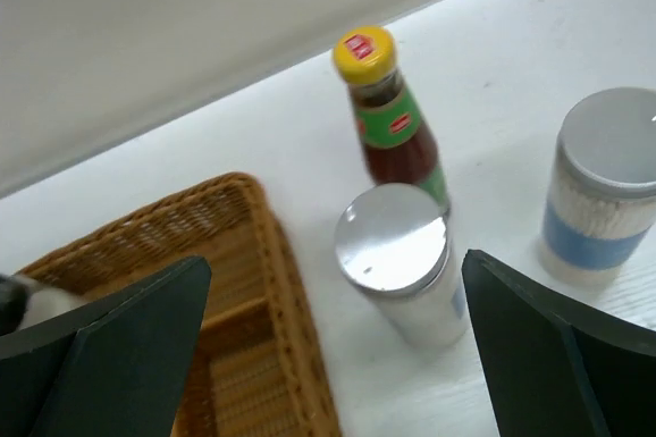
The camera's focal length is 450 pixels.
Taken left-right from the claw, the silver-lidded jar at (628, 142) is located 13.5 cm right.
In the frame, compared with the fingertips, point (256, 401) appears lower.
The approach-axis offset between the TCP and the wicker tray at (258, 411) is 1.8 cm.
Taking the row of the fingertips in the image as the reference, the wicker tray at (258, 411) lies below it.
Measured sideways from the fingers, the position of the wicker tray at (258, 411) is 6.5 cm left.
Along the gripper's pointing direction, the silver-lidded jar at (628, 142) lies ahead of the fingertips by 7.3 cm.
